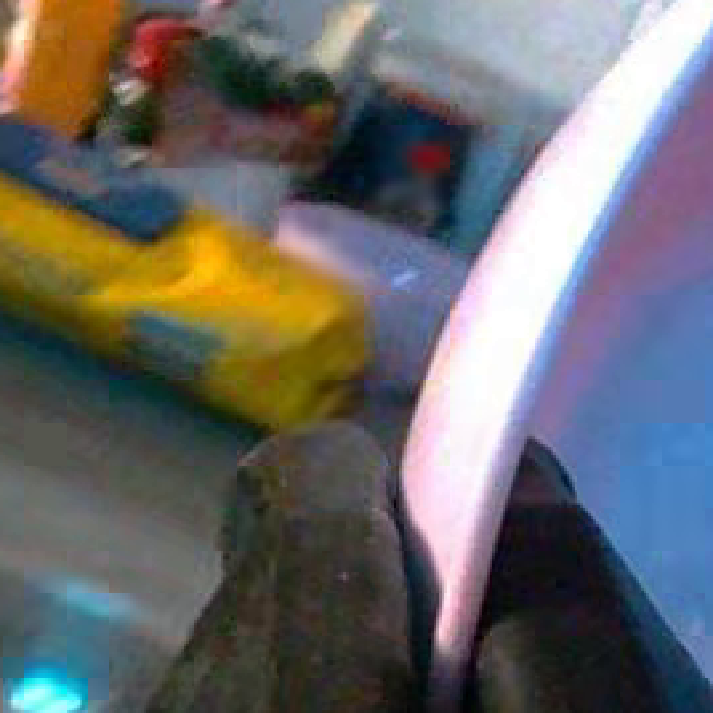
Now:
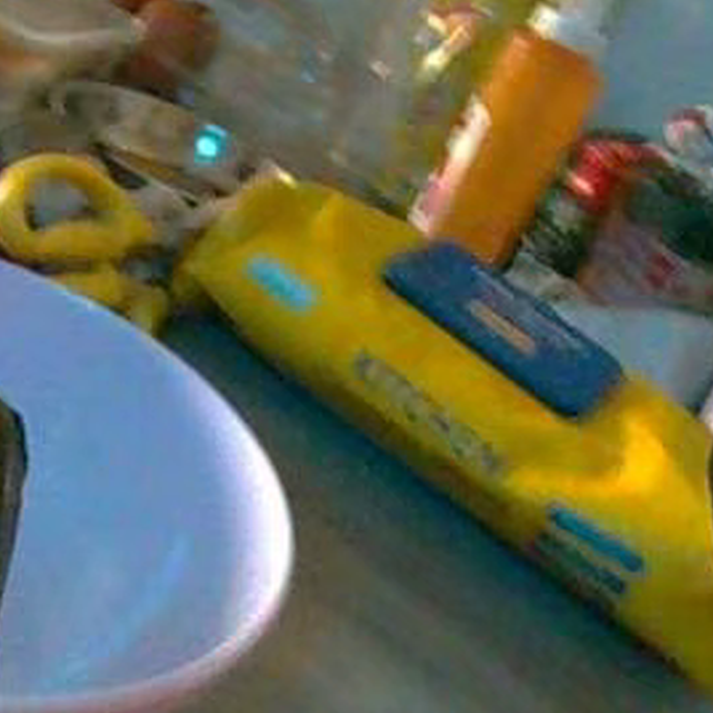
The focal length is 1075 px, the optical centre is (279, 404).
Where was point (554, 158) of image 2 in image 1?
[110, 38]
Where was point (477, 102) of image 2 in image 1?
out of view
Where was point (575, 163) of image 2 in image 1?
[132, 42]
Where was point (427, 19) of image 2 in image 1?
out of view
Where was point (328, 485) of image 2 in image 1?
out of view
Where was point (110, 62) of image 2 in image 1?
out of view
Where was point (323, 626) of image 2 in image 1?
out of view
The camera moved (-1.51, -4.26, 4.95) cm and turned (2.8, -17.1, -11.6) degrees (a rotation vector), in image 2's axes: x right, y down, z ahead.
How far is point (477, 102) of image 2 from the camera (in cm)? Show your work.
Match in image 1: out of view, so can't triangulate
Depth ≈ 50.1 cm
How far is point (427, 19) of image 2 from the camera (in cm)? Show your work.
Match in image 1: out of view, so can't triangulate
Depth ≈ 63.8 cm
